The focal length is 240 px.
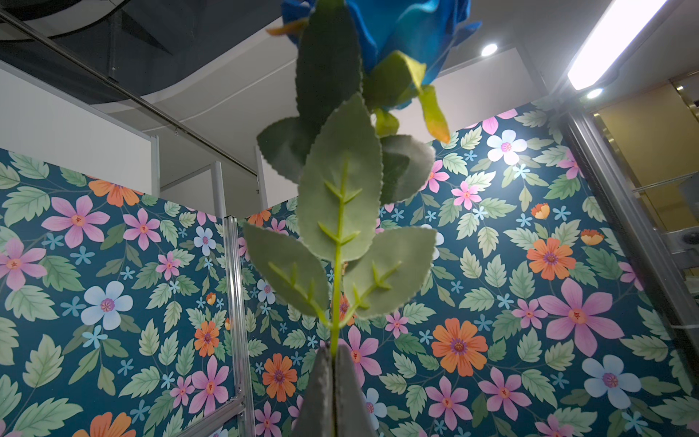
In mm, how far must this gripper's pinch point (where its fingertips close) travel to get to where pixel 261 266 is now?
44

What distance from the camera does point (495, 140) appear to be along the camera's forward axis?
62.5 centimetres

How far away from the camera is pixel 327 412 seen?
0.06m

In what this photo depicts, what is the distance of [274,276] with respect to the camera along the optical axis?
3.73 inches

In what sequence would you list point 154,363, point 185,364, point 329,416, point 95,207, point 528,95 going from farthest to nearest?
point 528,95 > point 185,364 > point 154,363 > point 95,207 > point 329,416

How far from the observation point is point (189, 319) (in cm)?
64.9

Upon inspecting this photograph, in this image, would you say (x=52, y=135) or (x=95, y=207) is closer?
(x=95, y=207)

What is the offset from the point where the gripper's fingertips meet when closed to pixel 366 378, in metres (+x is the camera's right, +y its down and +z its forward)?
(0.081, 0.334, 0.542)

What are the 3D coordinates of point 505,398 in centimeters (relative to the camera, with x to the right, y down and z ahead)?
(37.4, 36.3, 53.0)

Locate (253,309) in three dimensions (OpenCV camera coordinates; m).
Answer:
(-0.264, 0.267, 0.789)

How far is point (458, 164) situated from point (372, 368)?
55.2 centimetres

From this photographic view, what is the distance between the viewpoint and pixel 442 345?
0.59m

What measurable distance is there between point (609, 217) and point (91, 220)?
108.5 cm

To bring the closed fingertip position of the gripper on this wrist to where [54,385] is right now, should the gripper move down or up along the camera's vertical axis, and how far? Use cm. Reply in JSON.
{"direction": "down", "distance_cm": 20.1}

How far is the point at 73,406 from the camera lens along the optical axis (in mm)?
412

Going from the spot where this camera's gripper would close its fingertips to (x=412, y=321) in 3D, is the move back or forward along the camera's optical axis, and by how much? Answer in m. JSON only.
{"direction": "forward", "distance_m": 0.526}

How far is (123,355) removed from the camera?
49.4 cm

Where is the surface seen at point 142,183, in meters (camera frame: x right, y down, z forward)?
(-0.586, -0.108, 0.739)

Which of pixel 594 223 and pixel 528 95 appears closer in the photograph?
pixel 594 223

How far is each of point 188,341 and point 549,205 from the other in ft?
3.08

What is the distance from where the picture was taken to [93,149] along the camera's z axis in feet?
2.09

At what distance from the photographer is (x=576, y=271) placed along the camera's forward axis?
1.721ft

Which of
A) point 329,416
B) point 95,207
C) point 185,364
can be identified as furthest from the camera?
point 185,364

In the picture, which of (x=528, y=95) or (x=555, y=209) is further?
(x=528, y=95)

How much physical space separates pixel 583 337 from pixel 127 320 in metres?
0.96

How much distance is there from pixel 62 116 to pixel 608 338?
1.31 m

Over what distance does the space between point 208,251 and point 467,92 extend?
0.95 m
